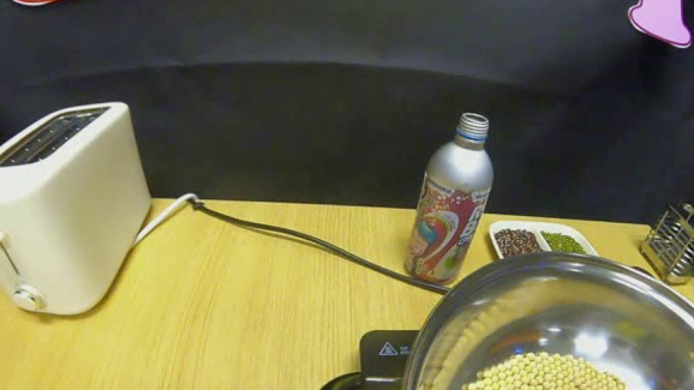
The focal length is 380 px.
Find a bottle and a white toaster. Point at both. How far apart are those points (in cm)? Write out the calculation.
Bottle: pixel (452, 207), depth ≈ 33.1 cm
White toaster: pixel (49, 207), depth ≈ 22.7 cm
Offset in the image plane ≈ 32.6 cm
Depth offset = 33.1 − 22.7 = 10.4 cm
Total distance = √(offset in the image plane² + depth offset²) = √(32.6² + 10.4²) = 34.2 cm
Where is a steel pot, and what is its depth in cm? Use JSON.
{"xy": [596, 309], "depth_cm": 25.0}
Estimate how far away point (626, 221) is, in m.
0.714
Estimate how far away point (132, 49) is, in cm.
41.0
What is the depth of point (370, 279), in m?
0.393
